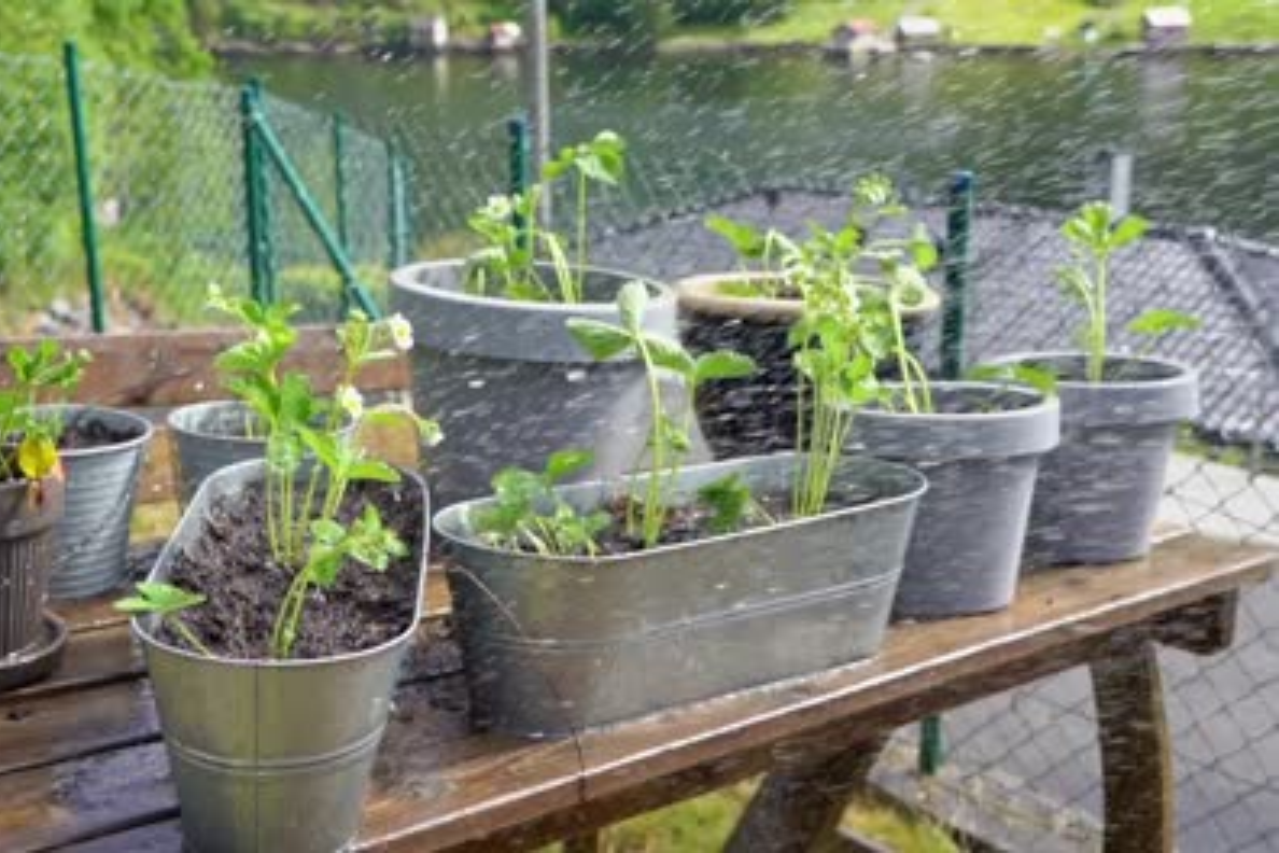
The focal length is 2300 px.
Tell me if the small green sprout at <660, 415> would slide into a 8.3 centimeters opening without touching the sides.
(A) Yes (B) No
(B) No
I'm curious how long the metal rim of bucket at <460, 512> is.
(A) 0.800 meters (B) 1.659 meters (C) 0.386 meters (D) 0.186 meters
(C) 0.386 meters
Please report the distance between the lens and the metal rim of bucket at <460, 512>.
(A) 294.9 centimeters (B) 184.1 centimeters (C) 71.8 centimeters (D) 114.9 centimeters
(B) 184.1 centimeters
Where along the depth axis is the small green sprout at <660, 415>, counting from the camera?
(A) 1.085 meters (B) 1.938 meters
(B) 1.938 meters
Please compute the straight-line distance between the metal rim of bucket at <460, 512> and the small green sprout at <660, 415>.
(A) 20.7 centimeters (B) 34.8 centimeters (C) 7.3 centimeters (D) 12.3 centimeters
(A) 20.7 centimeters
